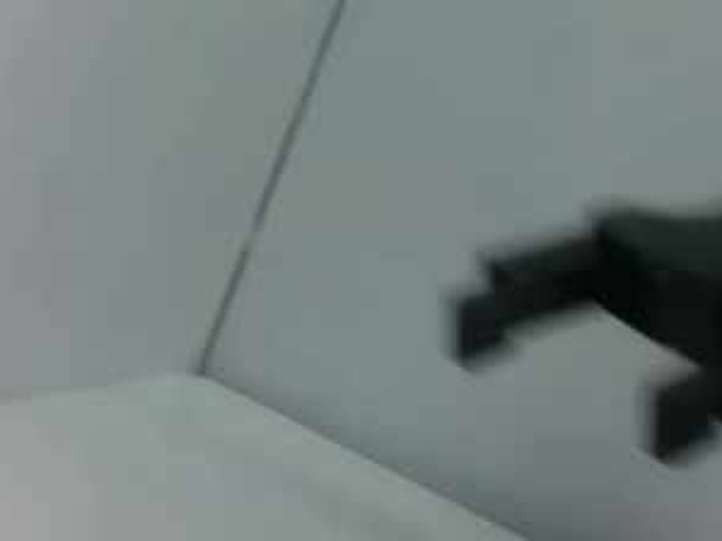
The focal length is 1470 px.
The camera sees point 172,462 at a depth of 75.0 cm.
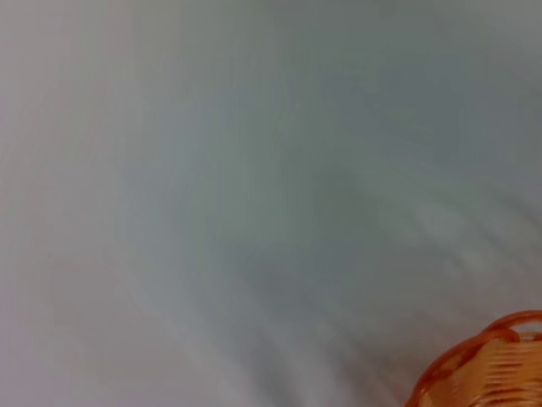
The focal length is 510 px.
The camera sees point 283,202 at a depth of 22.6 cm.
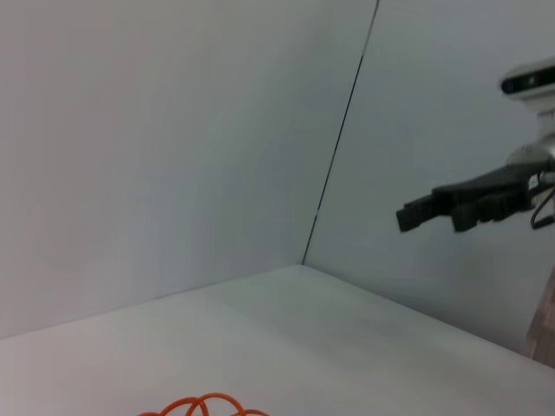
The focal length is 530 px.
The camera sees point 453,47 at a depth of 84.9 cm.
